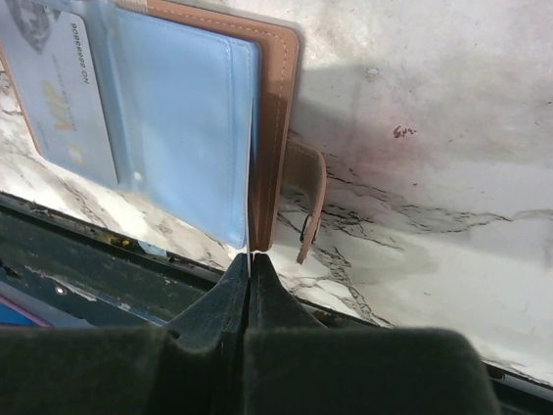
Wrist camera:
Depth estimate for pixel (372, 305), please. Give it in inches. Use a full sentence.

Pixel (372, 305) lies at roughly 7.4 in from the camera.

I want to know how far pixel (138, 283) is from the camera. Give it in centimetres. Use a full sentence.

Looking through the camera, pixel (138, 283) is about 28.8 cm away.

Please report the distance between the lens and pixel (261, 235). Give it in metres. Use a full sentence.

The range from the camera to pixel (261, 235) is 0.174 m.

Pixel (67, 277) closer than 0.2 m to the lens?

no

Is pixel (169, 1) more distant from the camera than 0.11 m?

yes

